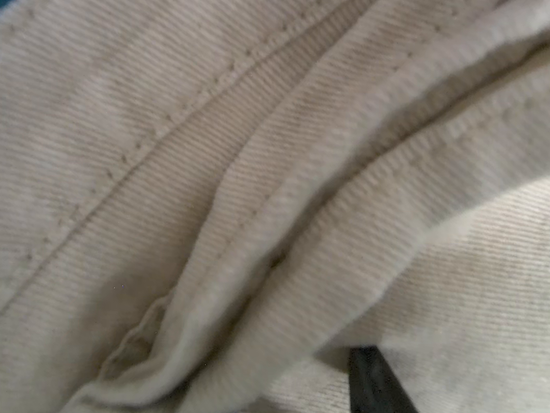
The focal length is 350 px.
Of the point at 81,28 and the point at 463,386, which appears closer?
the point at 81,28

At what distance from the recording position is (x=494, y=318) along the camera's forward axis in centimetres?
9.2

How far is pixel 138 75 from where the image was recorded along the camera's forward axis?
74 mm

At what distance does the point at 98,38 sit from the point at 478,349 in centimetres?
11.5

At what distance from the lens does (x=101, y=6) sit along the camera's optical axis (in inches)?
2.79

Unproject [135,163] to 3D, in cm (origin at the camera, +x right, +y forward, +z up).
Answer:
(-3.0, 7.7, 0.9)

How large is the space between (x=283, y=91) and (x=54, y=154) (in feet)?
0.16

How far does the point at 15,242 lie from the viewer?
7.7 cm

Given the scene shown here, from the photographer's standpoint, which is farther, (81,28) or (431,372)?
(431,372)

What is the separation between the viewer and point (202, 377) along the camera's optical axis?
0.08 meters

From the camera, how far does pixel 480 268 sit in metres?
0.09

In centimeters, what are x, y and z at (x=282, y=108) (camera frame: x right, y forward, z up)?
(0.2, 7.6, 2.1)

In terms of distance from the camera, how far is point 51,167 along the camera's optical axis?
0.07 metres

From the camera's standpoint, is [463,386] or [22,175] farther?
[463,386]

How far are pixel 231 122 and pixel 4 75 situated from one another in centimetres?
4.6

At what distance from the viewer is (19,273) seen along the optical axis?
0.259 ft

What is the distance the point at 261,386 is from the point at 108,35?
0.07m

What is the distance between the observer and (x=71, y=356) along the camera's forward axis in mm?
85

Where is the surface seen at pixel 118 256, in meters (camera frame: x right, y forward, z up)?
(-0.034, 0.081, -0.010)

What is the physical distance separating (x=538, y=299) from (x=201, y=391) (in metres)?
0.09
